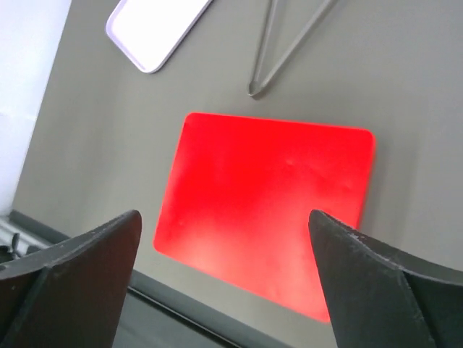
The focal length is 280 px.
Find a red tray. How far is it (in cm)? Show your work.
Location: (248, 179)
Edge pixels: (239, 287), (286, 121)
Size in the image = sqrt((286 - 239)**2 + (287 - 121)**2) = 173 px
Actual size ~ 19.8 cm
Distance = focal length * actual size / size in the image = 280 * 19.8 / 173 = 32.0 cm
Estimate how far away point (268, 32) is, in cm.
44.5
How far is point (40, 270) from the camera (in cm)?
7.2
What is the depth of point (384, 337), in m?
0.08
